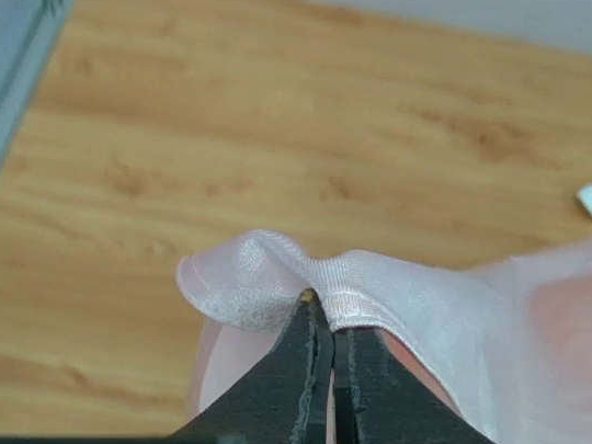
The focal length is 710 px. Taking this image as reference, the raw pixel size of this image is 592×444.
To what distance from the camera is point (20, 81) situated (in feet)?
2.25

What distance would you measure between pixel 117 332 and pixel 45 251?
93mm

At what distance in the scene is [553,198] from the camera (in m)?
0.66

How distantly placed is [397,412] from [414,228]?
1.806ft

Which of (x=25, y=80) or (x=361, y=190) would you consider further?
(x=25, y=80)

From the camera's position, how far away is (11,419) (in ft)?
1.66

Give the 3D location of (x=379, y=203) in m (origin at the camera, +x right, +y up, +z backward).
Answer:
(0.076, 0.017, -0.636)

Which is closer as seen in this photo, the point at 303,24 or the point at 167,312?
the point at 167,312

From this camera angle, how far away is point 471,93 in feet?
2.36

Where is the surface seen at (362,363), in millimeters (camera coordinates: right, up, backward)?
(10, -20, -102)

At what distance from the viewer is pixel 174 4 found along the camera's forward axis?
73.8cm

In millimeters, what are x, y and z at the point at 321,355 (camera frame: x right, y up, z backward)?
(4, -20, -106)

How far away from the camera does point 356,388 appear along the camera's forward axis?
0.304ft

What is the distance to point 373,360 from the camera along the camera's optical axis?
103 mm

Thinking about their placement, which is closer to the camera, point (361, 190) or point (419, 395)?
point (419, 395)

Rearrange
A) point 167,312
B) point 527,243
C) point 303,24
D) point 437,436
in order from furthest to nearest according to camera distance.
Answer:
1. point 303,24
2. point 527,243
3. point 167,312
4. point 437,436

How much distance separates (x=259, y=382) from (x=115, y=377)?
460mm

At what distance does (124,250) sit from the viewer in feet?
1.91

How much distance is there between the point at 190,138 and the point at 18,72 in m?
0.19

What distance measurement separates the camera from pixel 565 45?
77.1cm

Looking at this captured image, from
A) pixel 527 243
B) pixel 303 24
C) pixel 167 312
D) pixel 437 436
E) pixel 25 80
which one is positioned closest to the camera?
pixel 437 436

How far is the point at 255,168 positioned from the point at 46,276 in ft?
0.65

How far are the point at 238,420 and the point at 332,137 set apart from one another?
0.60 meters
